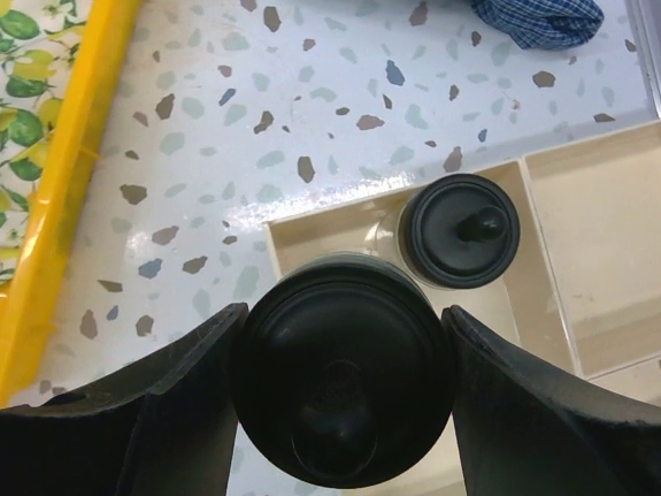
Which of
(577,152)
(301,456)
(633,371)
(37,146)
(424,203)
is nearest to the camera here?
(301,456)

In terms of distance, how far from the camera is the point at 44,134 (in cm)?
28.8

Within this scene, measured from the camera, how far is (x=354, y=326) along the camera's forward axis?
115mm

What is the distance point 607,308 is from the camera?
349 millimetres

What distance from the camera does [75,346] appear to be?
0.33 metres

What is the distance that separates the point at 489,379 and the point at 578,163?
1.049 ft

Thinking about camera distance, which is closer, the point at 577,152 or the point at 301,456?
the point at 301,456

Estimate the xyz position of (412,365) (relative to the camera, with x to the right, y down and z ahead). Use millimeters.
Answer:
(21, 30, 115)

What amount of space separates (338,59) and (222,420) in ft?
1.01

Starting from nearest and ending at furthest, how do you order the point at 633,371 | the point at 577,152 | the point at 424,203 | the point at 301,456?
the point at 301,456
the point at 424,203
the point at 577,152
the point at 633,371

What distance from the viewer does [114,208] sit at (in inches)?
13.31

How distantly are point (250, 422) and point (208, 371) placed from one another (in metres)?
0.03

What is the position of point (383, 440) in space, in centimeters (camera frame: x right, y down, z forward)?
(1.4, 5.0, 11.5)

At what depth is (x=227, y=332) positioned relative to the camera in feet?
0.40

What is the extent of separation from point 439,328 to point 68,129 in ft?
0.86

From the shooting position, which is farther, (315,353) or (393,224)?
(393,224)

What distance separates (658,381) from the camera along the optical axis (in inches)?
13.70

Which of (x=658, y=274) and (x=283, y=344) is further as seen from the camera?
(x=658, y=274)

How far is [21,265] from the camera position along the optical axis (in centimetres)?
27.2

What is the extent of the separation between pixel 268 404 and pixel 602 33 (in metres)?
0.41

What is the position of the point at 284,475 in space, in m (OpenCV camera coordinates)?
(-0.034, 0.170, 0.332)

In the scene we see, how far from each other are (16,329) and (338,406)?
9.89 inches

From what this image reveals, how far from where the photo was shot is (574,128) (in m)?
0.36
